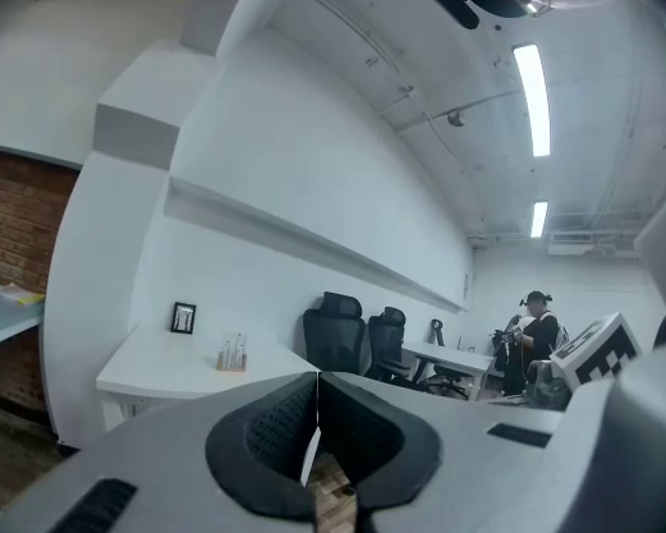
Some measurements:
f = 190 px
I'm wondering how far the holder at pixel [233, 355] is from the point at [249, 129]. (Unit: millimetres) The point at [249, 129] and the holder at pixel [233, 355] are 1143 mm apart.
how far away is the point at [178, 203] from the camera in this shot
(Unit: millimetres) From where the picture was taken, the point at [178, 203] is about 799 mm away.
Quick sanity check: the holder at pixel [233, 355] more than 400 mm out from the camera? Yes
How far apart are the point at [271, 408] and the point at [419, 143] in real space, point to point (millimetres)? The actual distance between the point at [271, 408] and the point at [419, 143] is close to 2816 mm.
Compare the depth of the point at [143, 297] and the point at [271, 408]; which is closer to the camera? Depth-wise, of the point at [143, 297] and the point at [271, 408], the nearer is the point at [271, 408].
